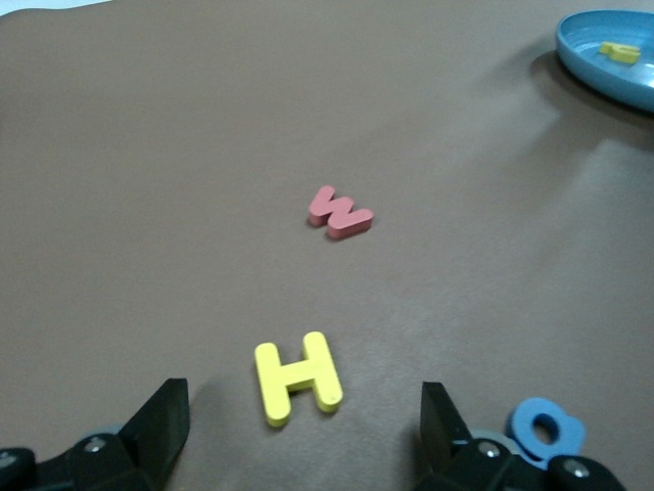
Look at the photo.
What's the distance between pixel [268, 98] and pixel [492, 126] in mm? Leave out the unit.
173
what is distance of pixel [277, 135] to the camera
Measure in mm. Leave out the unit.
275
How far is pixel [525, 391] located from pixel [211, 428] in mm? Leave out the unit.
127
What distance is pixel [492, 126] from the camera at in mm? Leave out the unit.
299
From where this photo was taken, how far away is pixel [211, 428] in mm? Leave out the unit.
147
How far is pixel [277, 135] to pixel [596, 173] in mm? Leave out the unit.
219
Tell me how far into the scene pixel [596, 173] sits, measured from the camera. Measure in mm. Leave out the unit.
266
